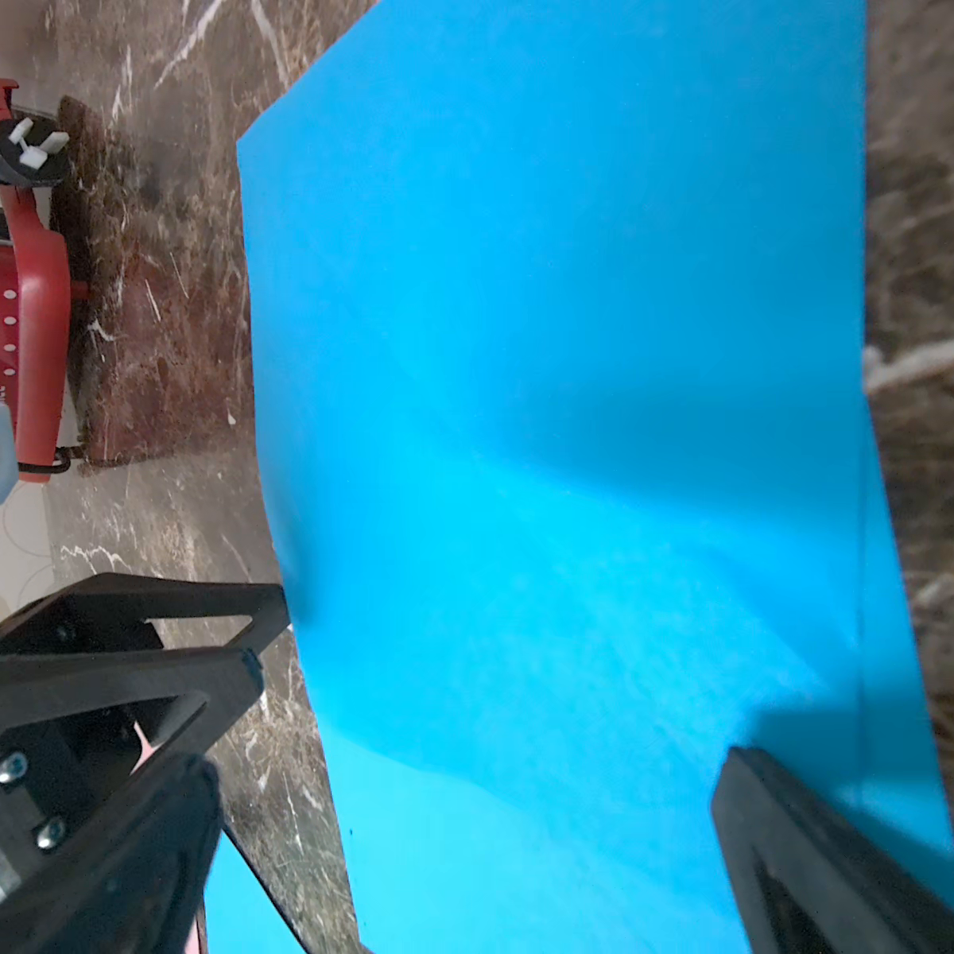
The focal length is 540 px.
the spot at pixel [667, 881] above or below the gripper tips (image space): below
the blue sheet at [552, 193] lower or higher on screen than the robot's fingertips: higher
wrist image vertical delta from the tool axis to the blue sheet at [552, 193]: up 8.7 cm
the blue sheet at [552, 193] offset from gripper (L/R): right 1.6 cm
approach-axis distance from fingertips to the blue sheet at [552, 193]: 5.8 cm
